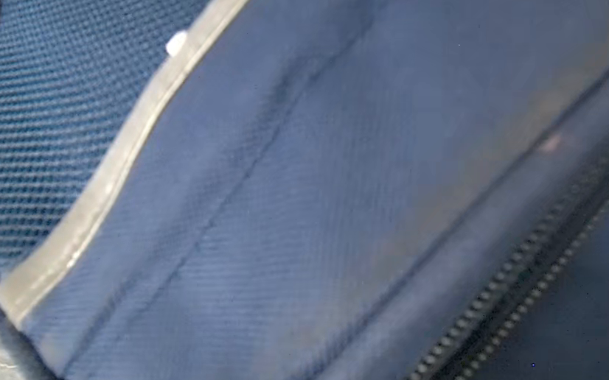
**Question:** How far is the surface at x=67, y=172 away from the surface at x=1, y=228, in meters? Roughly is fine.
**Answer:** 0.02 meters.

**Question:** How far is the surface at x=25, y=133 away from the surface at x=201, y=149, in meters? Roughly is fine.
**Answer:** 0.05 meters.

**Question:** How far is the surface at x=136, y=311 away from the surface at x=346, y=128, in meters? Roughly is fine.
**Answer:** 0.05 meters.

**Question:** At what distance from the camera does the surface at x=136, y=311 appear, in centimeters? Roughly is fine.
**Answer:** 9 centimeters.

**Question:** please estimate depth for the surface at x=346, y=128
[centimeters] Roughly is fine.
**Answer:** 8 centimeters.

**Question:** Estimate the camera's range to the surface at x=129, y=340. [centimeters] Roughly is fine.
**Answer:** 9 centimeters.

